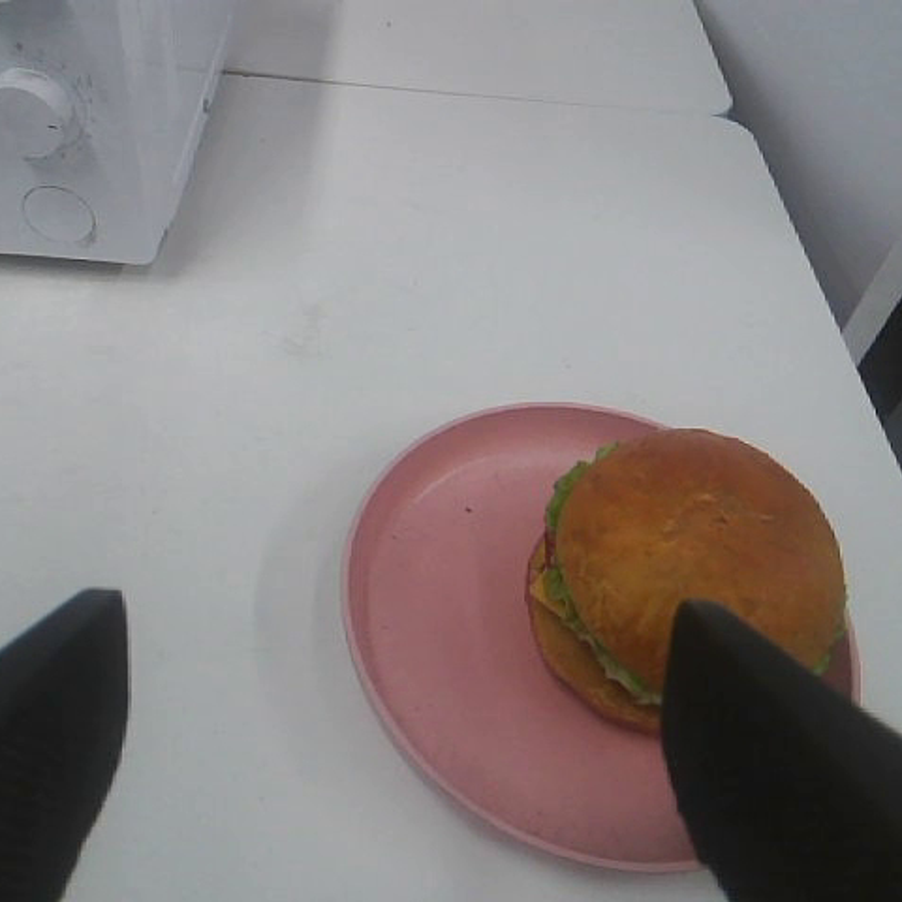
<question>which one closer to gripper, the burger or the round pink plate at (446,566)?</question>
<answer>The burger</answer>
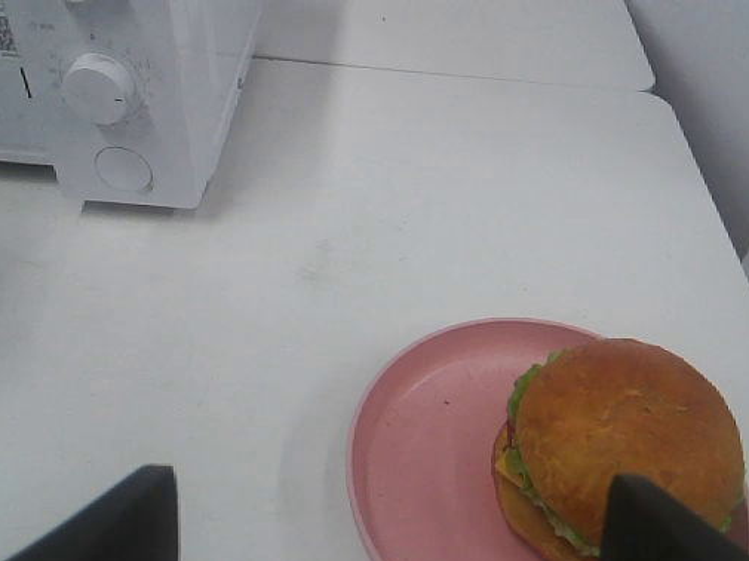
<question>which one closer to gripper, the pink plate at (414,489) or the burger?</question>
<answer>The burger</answer>
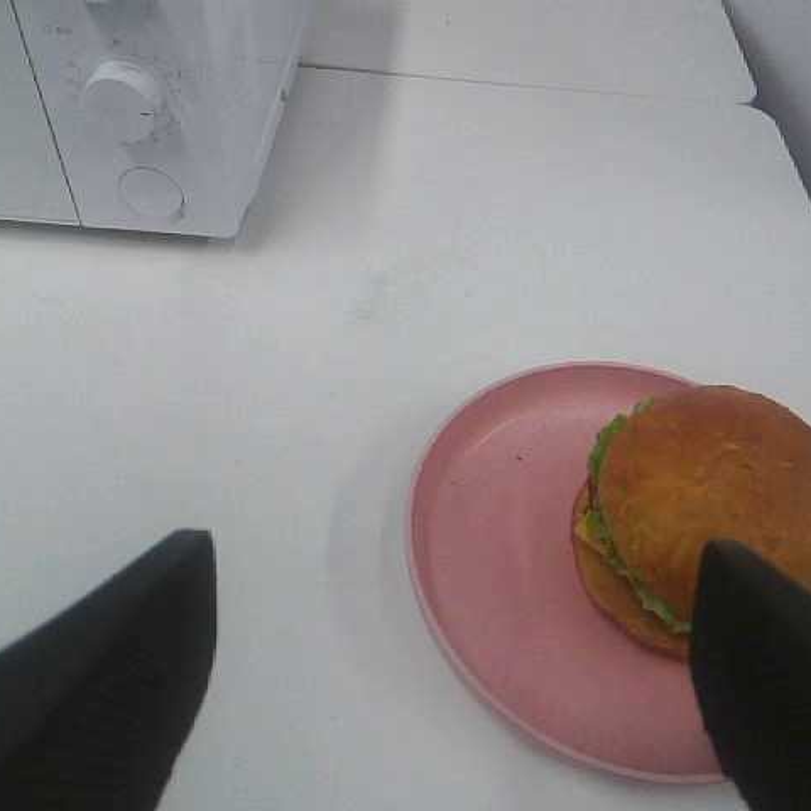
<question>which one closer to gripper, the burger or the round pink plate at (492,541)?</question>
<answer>The burger</answer>
